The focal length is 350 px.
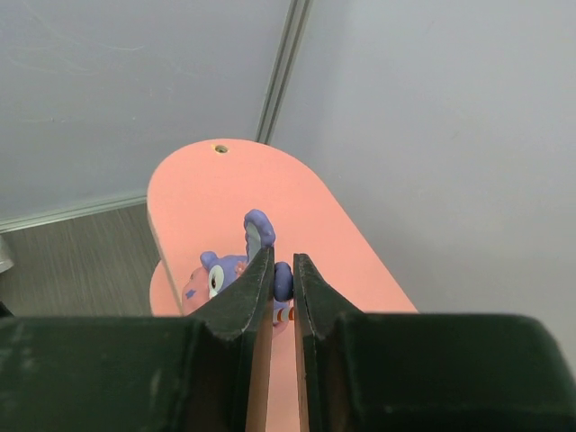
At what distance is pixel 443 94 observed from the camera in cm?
49.3

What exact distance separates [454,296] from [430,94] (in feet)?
1.03

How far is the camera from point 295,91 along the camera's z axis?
75.8 centimetres

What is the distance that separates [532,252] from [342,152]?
1.185 ft

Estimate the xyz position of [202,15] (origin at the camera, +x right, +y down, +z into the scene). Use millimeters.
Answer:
(-147, -340, 595)

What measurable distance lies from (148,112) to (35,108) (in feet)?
0.60

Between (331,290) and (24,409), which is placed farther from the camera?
(331,290)

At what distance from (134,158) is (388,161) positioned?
0.52 m

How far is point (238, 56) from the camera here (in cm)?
68.7

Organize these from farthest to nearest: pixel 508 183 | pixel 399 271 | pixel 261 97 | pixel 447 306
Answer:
1. pixel 261 97
2. pixel 399 271
3. pixel 447 306
4. pixel 508 183

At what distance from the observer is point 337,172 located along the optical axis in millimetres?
712

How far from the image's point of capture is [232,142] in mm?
380

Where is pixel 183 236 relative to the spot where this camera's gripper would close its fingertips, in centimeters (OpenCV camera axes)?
(-8.3, -0.1, 13.4)

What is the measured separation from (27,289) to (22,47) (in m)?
0.37

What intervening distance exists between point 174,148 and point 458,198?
57.9 centimetres

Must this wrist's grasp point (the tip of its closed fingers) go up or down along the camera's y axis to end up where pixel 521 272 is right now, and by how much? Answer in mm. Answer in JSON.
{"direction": "down", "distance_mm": 57}

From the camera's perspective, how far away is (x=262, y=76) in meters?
0.75

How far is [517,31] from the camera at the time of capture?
0.40 m

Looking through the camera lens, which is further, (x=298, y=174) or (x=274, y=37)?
(x=274, y=37)

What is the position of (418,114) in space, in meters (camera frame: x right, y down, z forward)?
(0.197, -0.153, 0.532)

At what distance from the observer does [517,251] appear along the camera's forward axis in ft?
1.51

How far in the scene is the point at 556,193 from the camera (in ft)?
1.34

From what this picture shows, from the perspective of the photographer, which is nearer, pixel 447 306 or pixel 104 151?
pixel 447 306

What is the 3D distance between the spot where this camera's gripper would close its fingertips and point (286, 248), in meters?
0.16

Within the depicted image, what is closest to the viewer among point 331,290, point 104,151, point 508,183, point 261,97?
point 331,290

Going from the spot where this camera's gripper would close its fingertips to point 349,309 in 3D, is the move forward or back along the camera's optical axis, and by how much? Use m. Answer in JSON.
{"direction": "back", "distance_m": 0.065}

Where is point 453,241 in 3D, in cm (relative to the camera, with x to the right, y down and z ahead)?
(25.0, 4.0, 53.7)
